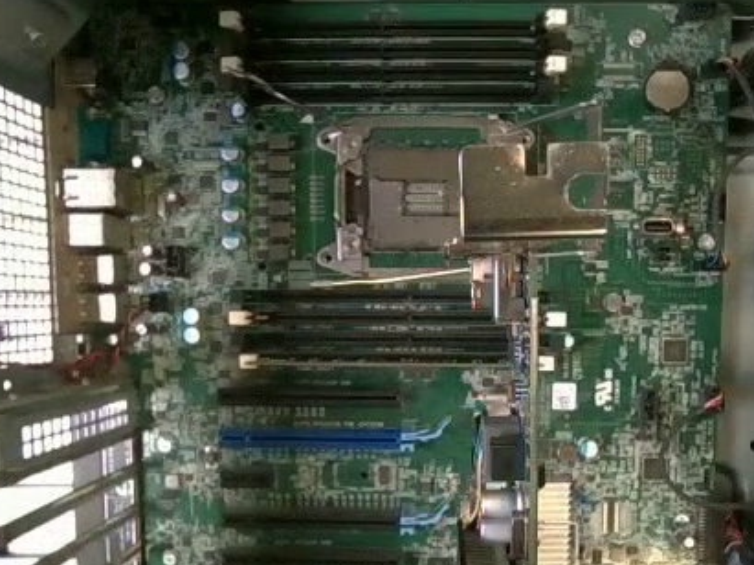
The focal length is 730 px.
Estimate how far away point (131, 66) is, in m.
0.342
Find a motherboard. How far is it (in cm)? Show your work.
Pixel: (419, 316)
Opposite edges: (119, 334), (717, 329)
Apparent size = sqrt((717 - 119)**2 + (334 - 329)**2) = 598 px
True size ~ 28.7 cm
Distance from the camera = focal length * true size / apparent size = 730 * 28.7 / 598 = 35.0 cm
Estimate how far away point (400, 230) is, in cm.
34.3
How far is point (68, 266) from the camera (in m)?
0.326
